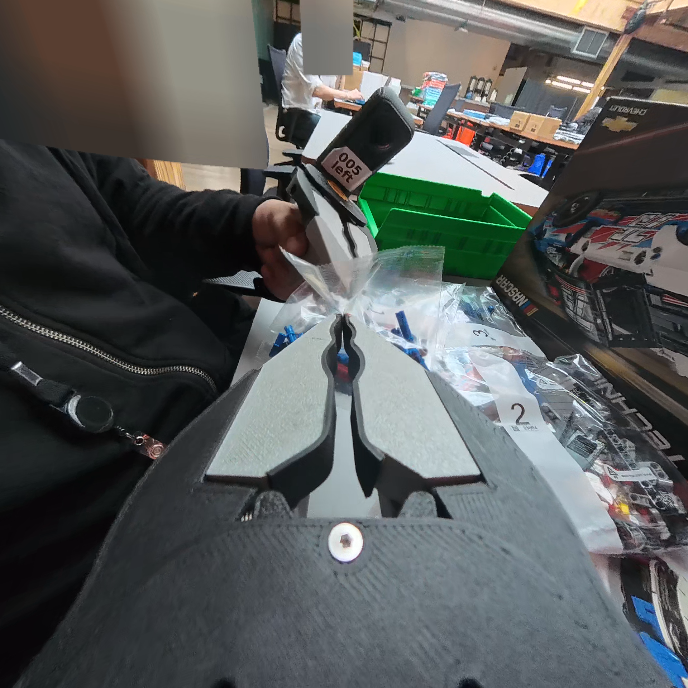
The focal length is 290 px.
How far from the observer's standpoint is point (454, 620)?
41 millimetres

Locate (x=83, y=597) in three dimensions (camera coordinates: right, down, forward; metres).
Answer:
(-0.042, 0.041, 0.047)

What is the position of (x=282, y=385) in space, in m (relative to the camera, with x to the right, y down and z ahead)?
(-0.019, 0.013, 0.090)

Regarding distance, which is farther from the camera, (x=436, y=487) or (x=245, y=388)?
(x=245, y=388)

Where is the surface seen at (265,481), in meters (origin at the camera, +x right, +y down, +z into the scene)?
(-0.017, 0.030, 0.063)

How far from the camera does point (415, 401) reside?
8.4 cm

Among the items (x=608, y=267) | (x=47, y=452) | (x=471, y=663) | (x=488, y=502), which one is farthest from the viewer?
(x=608, y=267)

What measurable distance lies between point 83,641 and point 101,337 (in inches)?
9.52

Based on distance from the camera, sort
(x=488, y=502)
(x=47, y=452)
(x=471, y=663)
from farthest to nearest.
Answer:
1. (x=47, y=452)
2. (x=488, y=502)
3. (x=471, y=663)

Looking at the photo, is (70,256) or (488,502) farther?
(70,256)

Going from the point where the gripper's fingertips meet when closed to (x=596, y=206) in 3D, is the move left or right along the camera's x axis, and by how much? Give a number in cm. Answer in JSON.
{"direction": "right", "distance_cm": 29.7}

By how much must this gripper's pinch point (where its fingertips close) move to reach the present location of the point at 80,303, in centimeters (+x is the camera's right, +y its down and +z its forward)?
(-20.6, -1.8, 7.3)

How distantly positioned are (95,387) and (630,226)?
514 millimetres

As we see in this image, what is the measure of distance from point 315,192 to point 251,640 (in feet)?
0.807

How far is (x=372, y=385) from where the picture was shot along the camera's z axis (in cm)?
9.0

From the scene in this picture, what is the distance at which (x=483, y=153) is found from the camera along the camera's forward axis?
13.108 ft

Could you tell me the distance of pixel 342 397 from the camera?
28.9cm

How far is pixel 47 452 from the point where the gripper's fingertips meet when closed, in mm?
190

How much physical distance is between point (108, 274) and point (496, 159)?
15.137 feet

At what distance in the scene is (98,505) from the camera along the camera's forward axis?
19.1 centimetres

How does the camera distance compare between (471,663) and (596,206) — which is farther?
(596,206)

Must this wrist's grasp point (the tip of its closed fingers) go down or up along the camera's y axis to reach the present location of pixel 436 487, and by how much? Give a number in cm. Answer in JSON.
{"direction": "down", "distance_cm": 4.5}

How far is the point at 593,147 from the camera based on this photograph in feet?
1.122

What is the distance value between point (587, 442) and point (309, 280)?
11.04 inches

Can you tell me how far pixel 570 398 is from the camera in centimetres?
28.4

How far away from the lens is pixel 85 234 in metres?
0.241

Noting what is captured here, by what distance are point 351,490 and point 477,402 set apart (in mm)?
144
